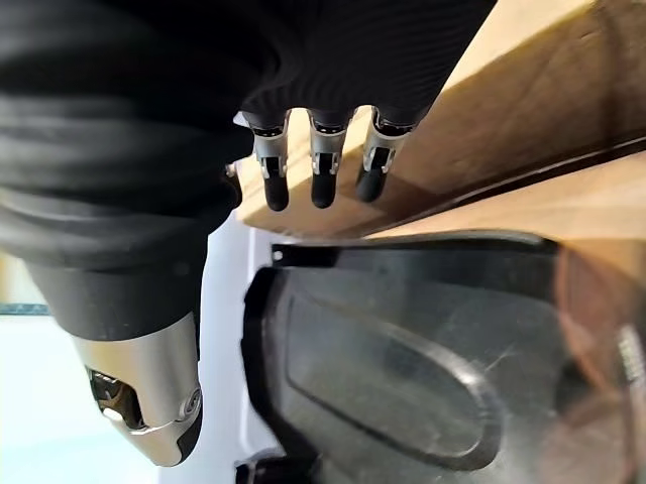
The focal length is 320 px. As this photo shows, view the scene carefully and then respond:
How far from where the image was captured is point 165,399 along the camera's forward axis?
0.264ft

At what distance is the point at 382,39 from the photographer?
64 millimetres

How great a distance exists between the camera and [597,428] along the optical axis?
126 mm

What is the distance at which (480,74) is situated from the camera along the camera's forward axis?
0.434 ft

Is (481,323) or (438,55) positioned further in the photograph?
(481,323)

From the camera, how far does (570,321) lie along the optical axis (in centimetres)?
14.1

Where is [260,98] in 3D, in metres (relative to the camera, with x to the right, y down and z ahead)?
(-0.012, -0.041, 0.082)

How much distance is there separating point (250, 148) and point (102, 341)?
50mm

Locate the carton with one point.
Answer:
(525, 112)

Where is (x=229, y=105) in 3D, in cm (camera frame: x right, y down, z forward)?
(-1.3, -2.5, 5.3)

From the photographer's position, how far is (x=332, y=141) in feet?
0.479

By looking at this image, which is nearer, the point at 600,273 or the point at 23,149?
the point at 23,149

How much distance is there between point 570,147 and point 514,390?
0.129m

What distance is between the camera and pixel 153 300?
0.063m

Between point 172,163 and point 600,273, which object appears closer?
point 172,163

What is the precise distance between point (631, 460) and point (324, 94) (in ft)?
0.560

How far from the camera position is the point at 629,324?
0.127 meters

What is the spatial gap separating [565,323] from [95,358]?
17.7cm
